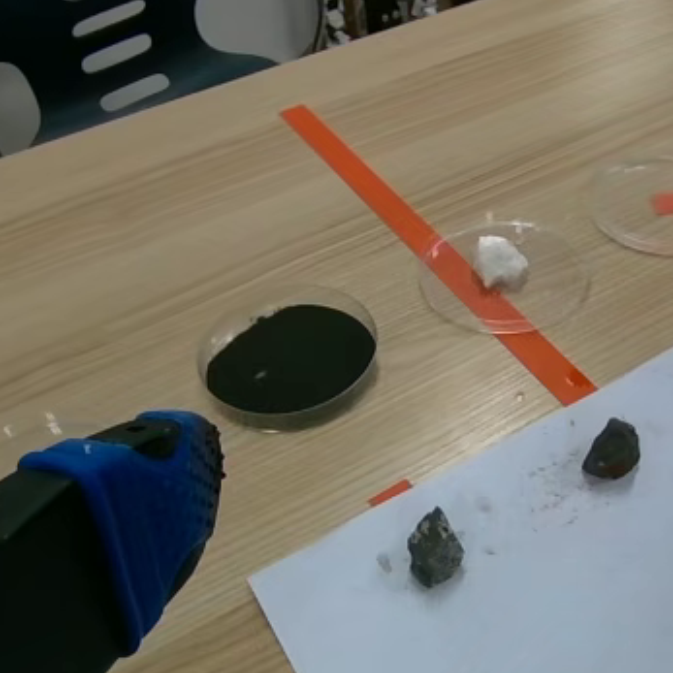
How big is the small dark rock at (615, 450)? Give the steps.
Real size ≈ 2.6 cm
Endpoints: (602, 478), (629, 425)
Size in the image = √((629 − 602)² + (478 − 425)²) = 59 px
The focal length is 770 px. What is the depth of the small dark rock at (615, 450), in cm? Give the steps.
Distance = focal length × real size ÷ size in the image = 770 × 2.6 ÷ 59 = 33.9 cm
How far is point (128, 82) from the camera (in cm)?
115.6
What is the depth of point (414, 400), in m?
0.364
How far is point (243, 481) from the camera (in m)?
0.339
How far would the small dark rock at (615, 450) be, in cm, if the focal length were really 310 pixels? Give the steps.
Distance = focal length × real size ÷ size in the image = 310 × 2.6 ÷ 59 = 13.7 cm
